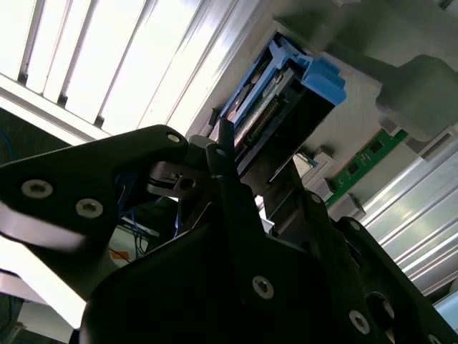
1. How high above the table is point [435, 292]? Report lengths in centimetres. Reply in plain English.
Measured up from the table, point [435, 292] is at 0.0 cm.
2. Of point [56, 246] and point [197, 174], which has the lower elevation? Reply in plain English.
Of point [56, 246] and point [197, 174], point [197, 174] is lower.
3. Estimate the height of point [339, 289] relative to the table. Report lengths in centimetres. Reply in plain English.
Relative to the table, the height of point [339, 289] is 21.5 cm.
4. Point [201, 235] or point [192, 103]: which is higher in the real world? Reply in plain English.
The one that's higher is point [201, 235].
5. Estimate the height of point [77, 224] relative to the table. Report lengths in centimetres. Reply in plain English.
Measured up from the table, point [77, 224] is at 21.8 cm.
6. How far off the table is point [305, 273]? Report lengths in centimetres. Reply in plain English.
Relative to the table, the height of point [305, 273] is 20.9 cm.
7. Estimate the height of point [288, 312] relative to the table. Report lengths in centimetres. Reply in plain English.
Measured up from the table, point [288, 312] is at 22.4 cm.
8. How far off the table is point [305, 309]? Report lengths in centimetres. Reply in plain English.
Point [305, 309] is 22.1 cm above the table.
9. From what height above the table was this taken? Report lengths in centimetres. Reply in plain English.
The camera is 26.4 cm above the table.
